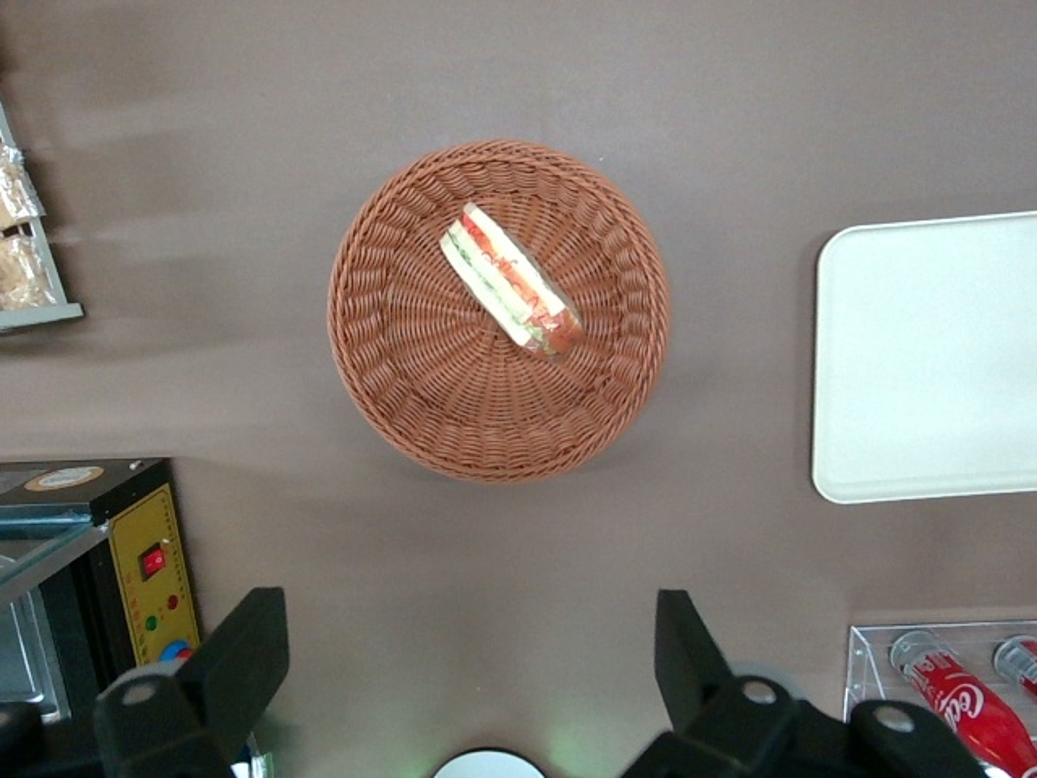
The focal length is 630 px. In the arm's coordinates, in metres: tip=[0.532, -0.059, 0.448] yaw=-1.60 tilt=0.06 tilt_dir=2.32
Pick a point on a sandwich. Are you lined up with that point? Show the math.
Sandwich: pixel (511, 299)
Spot straight below the gripper: (527, 357)
Error right in the picture ≈ -0.008 m
Error up in the picture ≈ 0.060 m
Picture right, in the arm's axes = (cos(yaw), sin(yaw)) = (cos(-1.60), sin(-1.60)) = (-0.029, -1.000)
Picture up, in the arm's axes = (-sin(yaw), cos(yaw)) = (1.000, -0.029)
Move = error right * picture right + error up * picture up = -0.008 * (-0.029, -1.000) + 0.060 * (1.000, -0.029) = (0.060, 0.006) m
Target = tip + move = (0.532, -0.059) + (0.060, 0.006) = (0.592, -0.053) m
Distance to move = sqrt(0.060^2 + 0.006^2) = 0.060 m
Lined up (within 0.02 m)? 0.060 >= 0.02, so no
